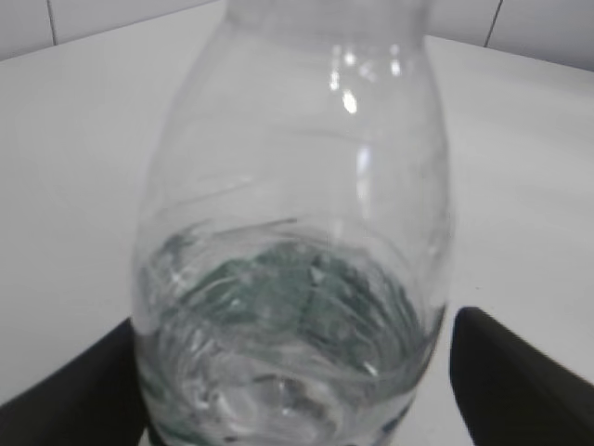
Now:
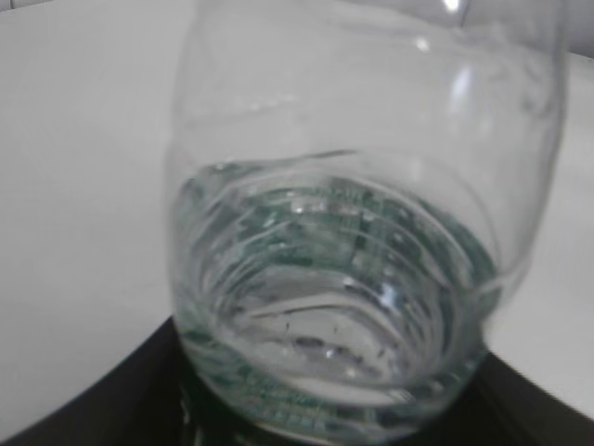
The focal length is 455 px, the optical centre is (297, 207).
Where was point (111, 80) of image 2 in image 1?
[147, 113]
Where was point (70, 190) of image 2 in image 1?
[109, 218]
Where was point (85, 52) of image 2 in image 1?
[124, 86]
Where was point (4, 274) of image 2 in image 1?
[51, 296]
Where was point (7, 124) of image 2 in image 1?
[54, 157]
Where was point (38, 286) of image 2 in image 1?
[80, 308]
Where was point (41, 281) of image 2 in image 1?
[83, 303]
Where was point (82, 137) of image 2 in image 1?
[120, 169]
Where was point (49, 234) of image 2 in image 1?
[90, 260]
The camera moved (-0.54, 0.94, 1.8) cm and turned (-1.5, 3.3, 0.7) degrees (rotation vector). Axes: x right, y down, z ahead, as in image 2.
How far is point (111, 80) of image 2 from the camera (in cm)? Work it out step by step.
In image 1: (147, 113)
Lens distortion: small
Without the rotation = (147, 113) rotated by (1.5, -3.3, -0.7) degrees = (115, 100)
Shift in y = 100 - 80 = 20 px
Pixels from centre = 100 - 207 = -107 px
Depth = (focal length × move down - pixels from centre × move ahead) / shift = (455 × 0.94 - (-107) × 1.8) / 20 = (427.7 - (-192.6)) / 20 = 620.3 / 20 = 31.0 cm
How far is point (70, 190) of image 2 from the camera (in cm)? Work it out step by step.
In image 1: (109, 218)
Lens distortion: small
Without the rotation = (109, 218) rotated by (1.5, -3.3, -0.7) degrees = (78, 209)
Shift in y = 209 - 190 = 19 px
Pixels from centre = 209 - 207 = 2 px
Depth = (focal length × move down - pixels from centre × move ahead) / shift = (455 × 0.94 - 2 × 1.8) / 19 = (427.7 - 3.6) / 19 = 424.1 / 19 = 22.3 cm
